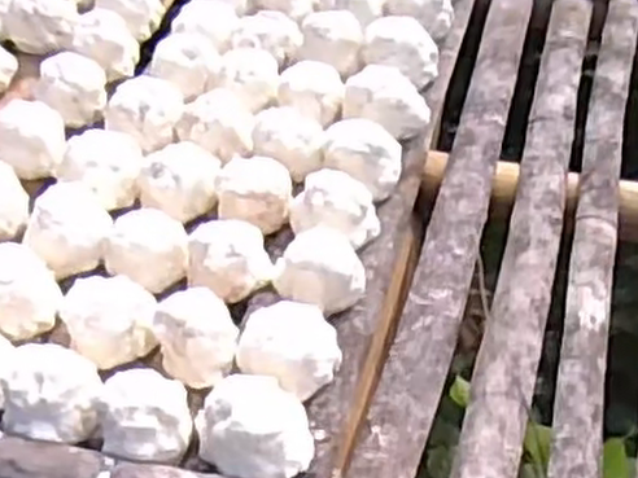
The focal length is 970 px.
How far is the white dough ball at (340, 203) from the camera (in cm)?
86.7
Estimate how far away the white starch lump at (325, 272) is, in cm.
80.8
